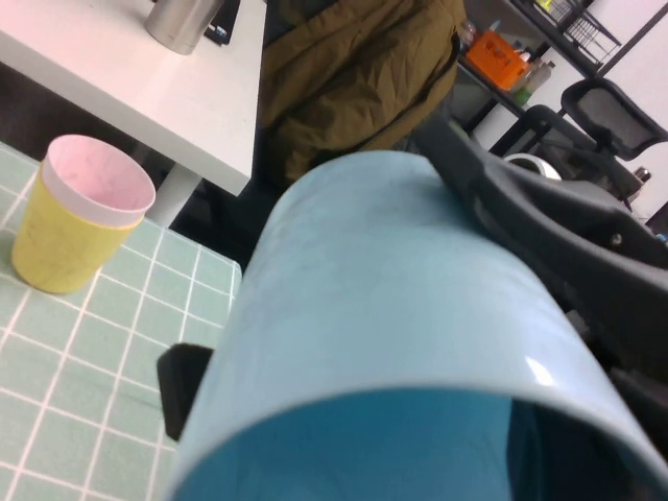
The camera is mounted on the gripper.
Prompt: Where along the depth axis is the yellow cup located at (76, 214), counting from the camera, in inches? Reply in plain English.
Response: The camera is separated from the yellow cup located at (76, 214) by 16.5 in.

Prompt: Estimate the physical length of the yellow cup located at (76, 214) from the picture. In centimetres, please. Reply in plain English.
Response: The maximum extent of the yellow cup located at (76, 214) is roughly 11.7 cm.

